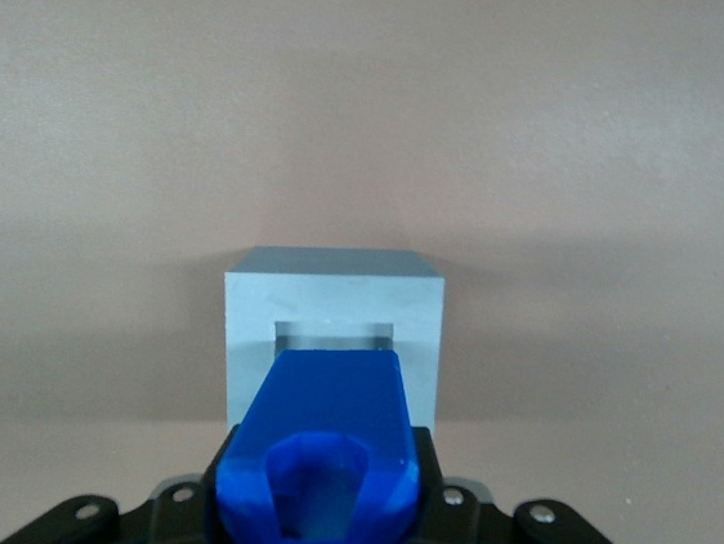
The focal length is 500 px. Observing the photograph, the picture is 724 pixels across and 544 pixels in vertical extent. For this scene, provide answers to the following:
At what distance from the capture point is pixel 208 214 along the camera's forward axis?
271 millimetres

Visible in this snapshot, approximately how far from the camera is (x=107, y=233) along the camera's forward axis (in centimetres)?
26.9

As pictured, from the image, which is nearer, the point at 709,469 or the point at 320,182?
the point at 320,182

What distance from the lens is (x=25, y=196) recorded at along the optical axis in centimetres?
26.3

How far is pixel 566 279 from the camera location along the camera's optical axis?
0.954 feet

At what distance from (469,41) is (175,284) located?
0.207 metres

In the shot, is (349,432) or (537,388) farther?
(537,388)

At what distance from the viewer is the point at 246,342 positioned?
20.2 cm

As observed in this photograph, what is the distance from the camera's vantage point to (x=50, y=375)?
28.1 cm

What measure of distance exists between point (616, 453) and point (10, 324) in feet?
1.214

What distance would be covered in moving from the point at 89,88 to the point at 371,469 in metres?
0.247

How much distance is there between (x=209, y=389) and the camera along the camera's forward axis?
0.948ft

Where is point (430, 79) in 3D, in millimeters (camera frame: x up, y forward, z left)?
(104, 266, -37)

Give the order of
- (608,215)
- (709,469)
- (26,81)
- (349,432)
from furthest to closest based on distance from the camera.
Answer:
(709,469) → (608,215) → (26,81) → (349,432)

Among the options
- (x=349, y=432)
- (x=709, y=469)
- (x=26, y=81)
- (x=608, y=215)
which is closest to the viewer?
(x=349, y=432)

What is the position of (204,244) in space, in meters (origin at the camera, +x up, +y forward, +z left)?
(0.015, 0.274, 0.087)

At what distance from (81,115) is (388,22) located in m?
0.167

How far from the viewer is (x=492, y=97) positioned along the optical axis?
269mm

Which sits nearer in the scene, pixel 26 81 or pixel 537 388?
pixel 26 81

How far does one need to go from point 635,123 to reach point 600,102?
2.4 cm

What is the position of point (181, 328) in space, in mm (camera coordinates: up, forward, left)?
(-32, 281, 102)

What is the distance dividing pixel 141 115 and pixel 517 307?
23.4 centimetres

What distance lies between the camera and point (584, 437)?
310 mm
